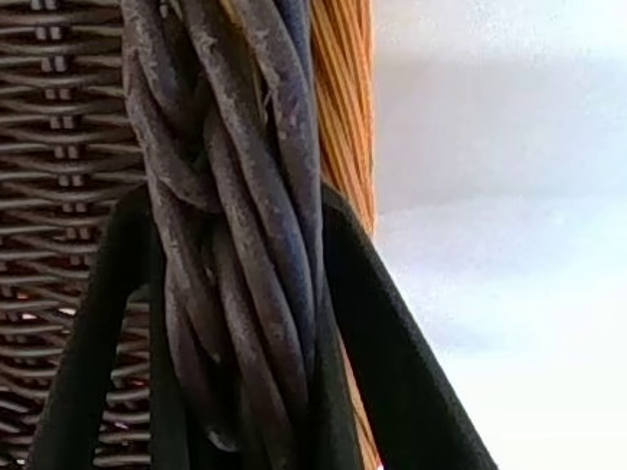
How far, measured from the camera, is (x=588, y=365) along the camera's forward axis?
289 millimetres

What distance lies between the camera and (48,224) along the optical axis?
207 mm

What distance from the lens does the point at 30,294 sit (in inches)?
8.35

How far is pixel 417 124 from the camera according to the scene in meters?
0.27

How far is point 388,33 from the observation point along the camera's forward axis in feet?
0.83

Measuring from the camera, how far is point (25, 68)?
0.643 feet

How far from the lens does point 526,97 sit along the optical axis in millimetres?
255

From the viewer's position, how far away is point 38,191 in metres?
0.20

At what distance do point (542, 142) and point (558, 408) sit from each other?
0.286 feet

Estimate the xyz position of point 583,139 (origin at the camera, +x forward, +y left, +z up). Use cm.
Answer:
(25.8, -6.8, 2.5)

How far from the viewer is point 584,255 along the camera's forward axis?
0.27m

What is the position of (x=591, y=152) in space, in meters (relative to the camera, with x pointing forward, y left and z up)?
(0.259, -0.070, 0.021)

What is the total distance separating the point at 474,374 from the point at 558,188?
6.6 centimetres

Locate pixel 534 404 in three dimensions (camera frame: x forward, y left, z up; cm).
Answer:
(29.9, -6.5, -5.2)
